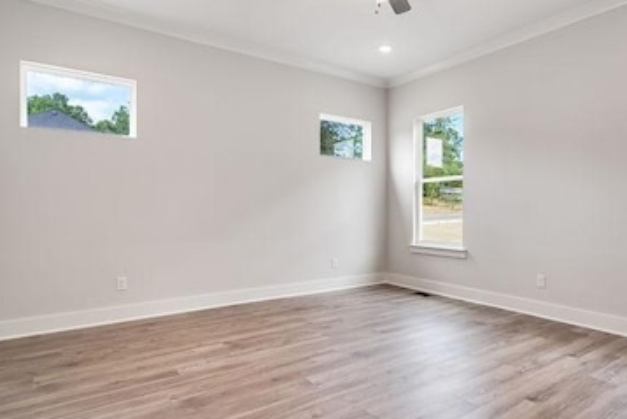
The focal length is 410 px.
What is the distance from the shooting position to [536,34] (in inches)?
154

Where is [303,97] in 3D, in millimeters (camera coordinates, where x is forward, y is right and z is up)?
(5271, -57, 1426)

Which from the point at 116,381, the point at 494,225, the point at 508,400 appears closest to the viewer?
the point at 508,400

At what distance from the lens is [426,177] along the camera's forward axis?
5446 millimetres

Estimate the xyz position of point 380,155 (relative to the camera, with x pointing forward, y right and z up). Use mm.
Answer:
(5892, 1046, 794)

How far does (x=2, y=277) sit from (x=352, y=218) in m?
3.66

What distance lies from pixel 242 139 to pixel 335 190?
140cm

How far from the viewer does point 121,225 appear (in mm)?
4252

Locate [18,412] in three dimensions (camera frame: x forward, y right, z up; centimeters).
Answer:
(245, -154, -109)

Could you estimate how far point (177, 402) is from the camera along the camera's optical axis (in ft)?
8.10

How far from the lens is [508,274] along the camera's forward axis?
4203 mm

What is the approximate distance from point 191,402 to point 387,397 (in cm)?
112

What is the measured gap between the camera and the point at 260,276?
16.4ft

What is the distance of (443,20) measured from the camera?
12.8 ft

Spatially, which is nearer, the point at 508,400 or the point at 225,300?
the point at 508,400

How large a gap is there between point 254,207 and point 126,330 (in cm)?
180

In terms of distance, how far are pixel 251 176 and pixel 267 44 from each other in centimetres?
152

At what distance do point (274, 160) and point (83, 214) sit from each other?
6.56ft

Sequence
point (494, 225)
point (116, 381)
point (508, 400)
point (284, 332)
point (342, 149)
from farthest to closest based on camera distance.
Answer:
1. point (342, 149)
2. point (494, 225)
3. point (284, 332)
4. point (116, 381)
5. point (508, 400)

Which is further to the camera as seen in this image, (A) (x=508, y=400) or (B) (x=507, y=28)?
(B) (x=507, y=28)

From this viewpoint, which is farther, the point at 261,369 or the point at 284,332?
the point at 284,332

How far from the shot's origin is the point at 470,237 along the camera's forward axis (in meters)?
4.67

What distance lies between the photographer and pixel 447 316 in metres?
4.02
